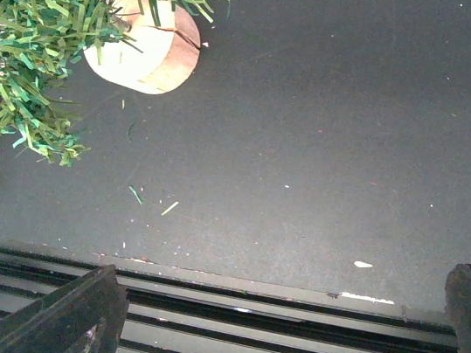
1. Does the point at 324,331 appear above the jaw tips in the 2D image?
No
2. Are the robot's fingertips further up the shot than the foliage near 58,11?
No
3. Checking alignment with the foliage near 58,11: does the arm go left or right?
Left
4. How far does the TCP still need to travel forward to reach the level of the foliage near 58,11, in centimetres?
About 6.6 cm
